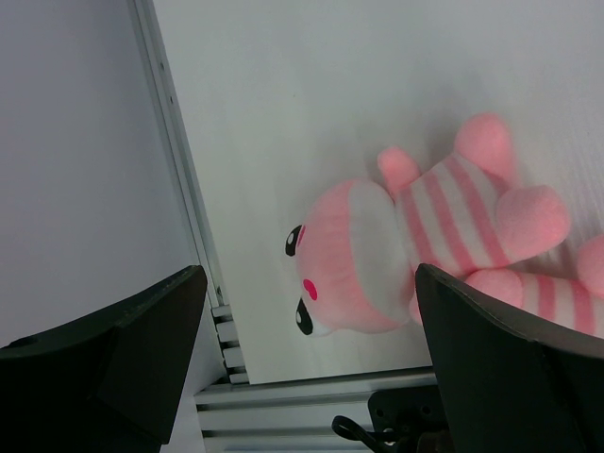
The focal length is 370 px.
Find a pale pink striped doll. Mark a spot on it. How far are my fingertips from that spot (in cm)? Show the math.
Where the fingertips would meet: at (309, 274), depth ≈ 14.9 cm
Pale pink striped doll: at (462, 217), depth ≈ 22.2 cm
Forward = object depth - fingertip depth = 22.2 - 14.9 = 7.3 cm
Right of the fingertips ≈ 9.3 cm
Down from the fingertips ≈ -2.5 cm
Straight-line distance = √(forward² + right² + down²) = √(7.3² + 9.3² + (-2.5)²) = 12.1 cm
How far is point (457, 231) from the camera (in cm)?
22.2
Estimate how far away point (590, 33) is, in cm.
24.4
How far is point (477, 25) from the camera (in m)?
0.273
